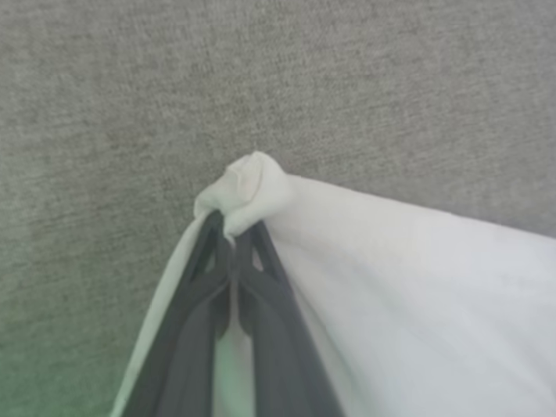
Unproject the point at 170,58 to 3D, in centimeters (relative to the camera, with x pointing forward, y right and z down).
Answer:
(9.2, -2.7, -3.8)

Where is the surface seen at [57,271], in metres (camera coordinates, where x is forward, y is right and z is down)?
(0.085, -0.051, 0.015)

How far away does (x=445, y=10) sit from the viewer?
0.375ft

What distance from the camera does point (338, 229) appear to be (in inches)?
4.04

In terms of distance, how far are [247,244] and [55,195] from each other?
0.152ft

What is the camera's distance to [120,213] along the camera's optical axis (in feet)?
0.292

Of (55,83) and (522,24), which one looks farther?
(522,24)

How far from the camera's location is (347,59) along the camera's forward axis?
105 millimetres

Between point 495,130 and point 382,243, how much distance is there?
2.04 inches

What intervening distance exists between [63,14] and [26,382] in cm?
8.8

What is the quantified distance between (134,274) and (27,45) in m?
0.060

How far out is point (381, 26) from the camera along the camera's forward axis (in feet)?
0.355

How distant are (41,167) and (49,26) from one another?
0.034 metres

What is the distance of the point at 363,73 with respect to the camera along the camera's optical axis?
10.6cm

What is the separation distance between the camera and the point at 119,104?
0.292 ft

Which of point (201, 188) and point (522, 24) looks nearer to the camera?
point (201, 188)

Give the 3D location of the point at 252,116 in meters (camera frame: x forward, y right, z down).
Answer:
(0.098, -0.007, -0.024)

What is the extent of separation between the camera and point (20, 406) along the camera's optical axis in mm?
83

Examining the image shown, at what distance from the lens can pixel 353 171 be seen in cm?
10.6

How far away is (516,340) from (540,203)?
43 mm

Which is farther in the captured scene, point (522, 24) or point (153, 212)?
point (522, 24)
